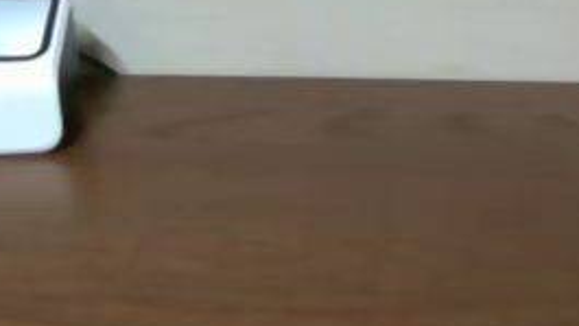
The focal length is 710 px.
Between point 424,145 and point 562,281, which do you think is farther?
point 424,145

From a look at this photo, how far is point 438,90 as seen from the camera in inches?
23.11

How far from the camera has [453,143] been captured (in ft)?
1.666

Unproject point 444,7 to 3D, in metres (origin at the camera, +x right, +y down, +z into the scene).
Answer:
(0.123, -0.123, 0.573)

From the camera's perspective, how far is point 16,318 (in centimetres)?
35.2

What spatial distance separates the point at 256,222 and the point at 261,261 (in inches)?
1.55

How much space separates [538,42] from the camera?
582mm

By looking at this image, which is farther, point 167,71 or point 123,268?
point 167,71

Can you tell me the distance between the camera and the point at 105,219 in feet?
1.404

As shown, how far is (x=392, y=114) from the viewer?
54.7 cm

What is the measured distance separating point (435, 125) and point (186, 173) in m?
0.190

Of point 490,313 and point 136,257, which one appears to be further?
point 136,257

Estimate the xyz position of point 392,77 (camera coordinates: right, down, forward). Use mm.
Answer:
(86, -72, 605)

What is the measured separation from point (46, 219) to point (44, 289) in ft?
0.226

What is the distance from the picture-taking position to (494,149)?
0.498 metres

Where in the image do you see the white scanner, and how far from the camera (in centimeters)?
(3,73), 46.8 centimeters

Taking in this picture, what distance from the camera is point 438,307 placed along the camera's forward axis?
35.6 centimetres

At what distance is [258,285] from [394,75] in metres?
0.289
